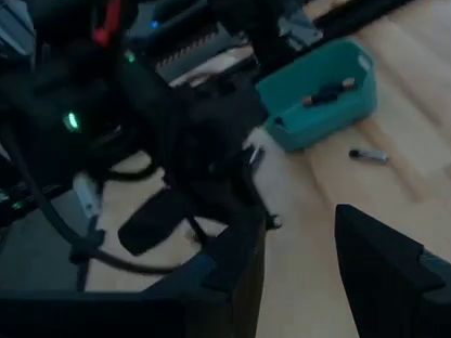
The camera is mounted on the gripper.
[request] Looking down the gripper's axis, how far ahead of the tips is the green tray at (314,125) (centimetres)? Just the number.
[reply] 31.0
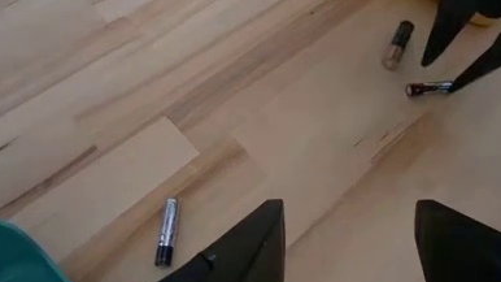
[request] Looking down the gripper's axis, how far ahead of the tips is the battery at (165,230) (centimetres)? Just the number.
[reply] 13.8
